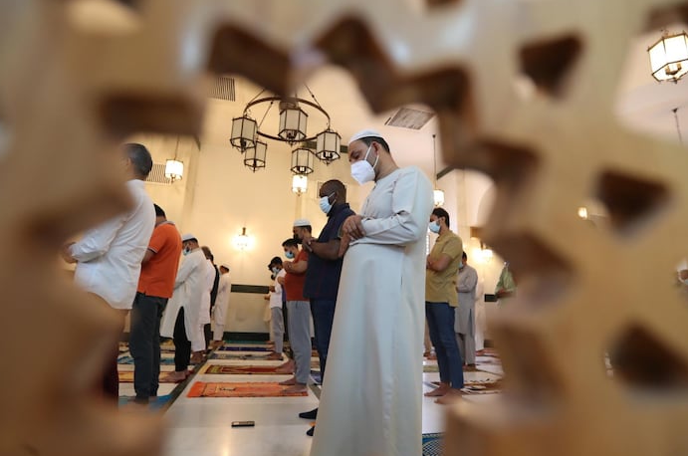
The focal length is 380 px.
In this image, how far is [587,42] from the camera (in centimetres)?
29

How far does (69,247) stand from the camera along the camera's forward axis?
1.26 meters

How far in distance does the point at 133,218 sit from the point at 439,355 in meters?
1.68

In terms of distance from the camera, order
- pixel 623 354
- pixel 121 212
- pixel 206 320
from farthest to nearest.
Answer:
pixel 206 320 > pixel 623 354 > pixel 121 212

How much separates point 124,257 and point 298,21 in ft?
4.10

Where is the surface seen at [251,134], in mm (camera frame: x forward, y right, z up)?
(3603, -875, 873)

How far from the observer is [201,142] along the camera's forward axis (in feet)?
20.6

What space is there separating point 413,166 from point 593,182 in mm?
895

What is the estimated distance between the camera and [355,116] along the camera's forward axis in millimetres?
5499

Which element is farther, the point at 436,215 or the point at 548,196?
the point at 436,215

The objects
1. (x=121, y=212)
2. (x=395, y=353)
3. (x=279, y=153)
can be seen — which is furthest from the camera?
(x=279, y=153)

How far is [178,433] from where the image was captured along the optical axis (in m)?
1.39

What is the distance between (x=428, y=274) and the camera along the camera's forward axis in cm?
224

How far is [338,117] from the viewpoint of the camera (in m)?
5.56

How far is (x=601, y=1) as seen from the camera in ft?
0.98

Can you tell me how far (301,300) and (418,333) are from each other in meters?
1.48

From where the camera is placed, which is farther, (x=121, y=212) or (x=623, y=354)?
(x=623, y=354)

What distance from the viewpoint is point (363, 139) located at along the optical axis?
1.22m

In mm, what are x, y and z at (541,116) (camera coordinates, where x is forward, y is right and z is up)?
(271, 136, 77)

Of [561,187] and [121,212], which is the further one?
[561,187]

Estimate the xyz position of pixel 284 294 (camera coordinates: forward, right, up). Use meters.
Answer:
(3.77, -0.60, -0.66)

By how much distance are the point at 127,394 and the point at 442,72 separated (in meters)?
2.28

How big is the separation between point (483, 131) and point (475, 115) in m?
0.01
